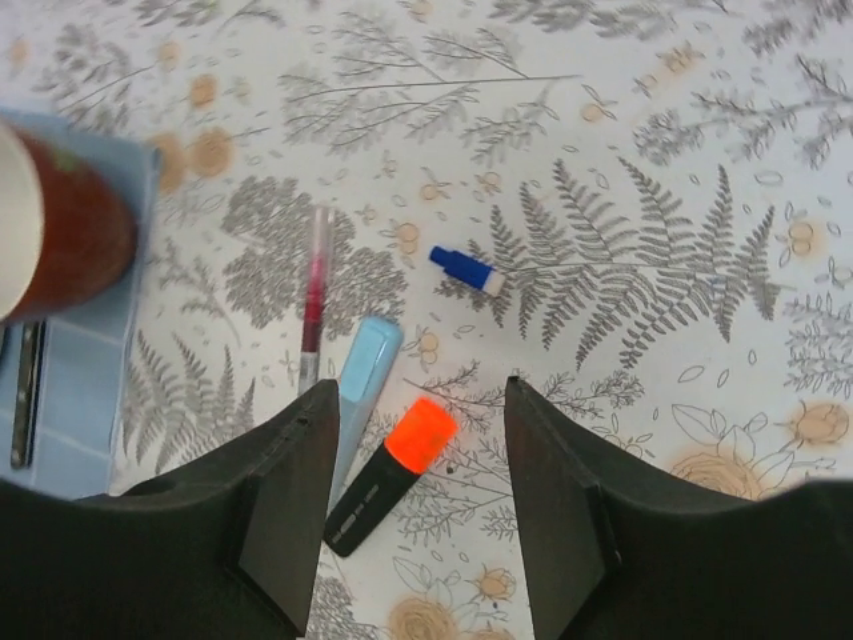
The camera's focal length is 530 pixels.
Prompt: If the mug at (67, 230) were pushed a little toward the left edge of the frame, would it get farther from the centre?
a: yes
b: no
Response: a: yes

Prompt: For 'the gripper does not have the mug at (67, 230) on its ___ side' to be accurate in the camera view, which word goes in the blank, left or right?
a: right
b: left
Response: a: right

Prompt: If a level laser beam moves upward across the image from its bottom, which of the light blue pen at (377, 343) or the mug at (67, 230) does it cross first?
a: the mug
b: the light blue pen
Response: b: the light blue pen

